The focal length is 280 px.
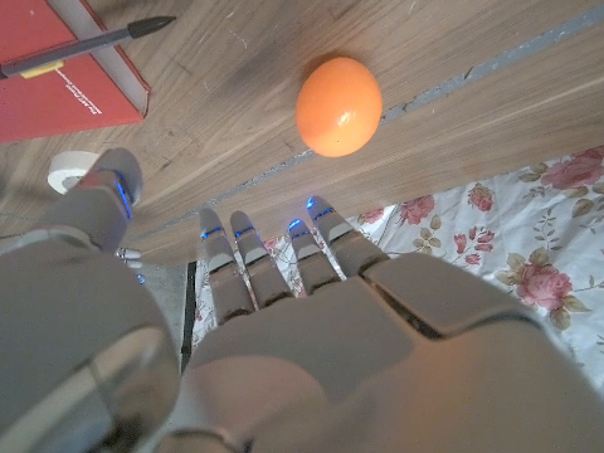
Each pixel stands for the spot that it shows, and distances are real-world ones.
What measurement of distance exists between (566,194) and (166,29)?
0.531 metres

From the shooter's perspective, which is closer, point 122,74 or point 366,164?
point 122,74

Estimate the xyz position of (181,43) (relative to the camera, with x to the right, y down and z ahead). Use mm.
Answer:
(-101, -140, 228)

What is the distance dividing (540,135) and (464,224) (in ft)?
0.489

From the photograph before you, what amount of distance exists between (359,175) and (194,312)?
2.459 ft

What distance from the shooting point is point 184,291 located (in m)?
0.994

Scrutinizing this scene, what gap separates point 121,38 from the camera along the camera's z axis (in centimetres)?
17.0

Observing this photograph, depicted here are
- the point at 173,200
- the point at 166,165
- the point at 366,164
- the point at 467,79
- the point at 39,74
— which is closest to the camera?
the point at 39,74

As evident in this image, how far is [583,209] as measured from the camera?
417 mm

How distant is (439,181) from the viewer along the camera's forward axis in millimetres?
501

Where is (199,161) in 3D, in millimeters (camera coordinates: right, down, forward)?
(-147, -84, 389)

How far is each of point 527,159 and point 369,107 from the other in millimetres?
353

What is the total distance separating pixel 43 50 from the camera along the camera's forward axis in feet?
0.582

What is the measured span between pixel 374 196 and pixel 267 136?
265 millimetres

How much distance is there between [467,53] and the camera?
0.270 metres

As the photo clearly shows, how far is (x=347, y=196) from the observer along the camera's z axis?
0.535m

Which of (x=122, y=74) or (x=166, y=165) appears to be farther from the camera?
(x=166, y=165)

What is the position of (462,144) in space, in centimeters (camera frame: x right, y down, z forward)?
(21.0, -10.0, 40.1)

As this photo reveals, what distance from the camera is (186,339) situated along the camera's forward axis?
0.937 metres

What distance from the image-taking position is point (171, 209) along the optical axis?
0.534 m

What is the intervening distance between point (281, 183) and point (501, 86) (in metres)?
0.288

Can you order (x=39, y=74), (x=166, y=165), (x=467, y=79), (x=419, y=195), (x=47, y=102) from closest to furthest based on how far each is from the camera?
(x=39, y=74) → (x=47, y=102) → (x=467, y=79) → (x=166, y=165) → (x=419, y=195)
